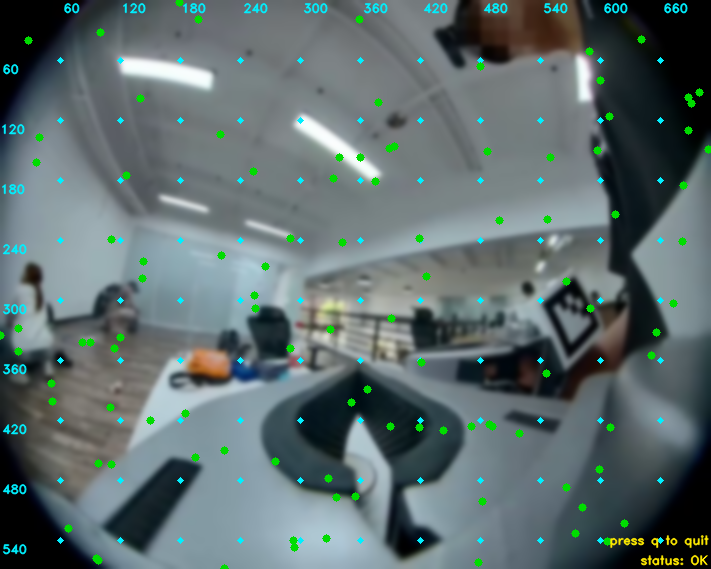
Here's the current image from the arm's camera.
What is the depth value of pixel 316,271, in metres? 5.00
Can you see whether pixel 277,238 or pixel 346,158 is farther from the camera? pixel 277,238
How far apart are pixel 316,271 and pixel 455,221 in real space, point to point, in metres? 3.89
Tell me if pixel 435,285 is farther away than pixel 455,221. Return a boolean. True
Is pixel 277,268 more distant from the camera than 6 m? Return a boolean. False
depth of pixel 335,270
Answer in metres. 4.44
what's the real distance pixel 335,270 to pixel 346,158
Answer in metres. 2.98
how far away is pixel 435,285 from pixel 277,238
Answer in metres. 5.24
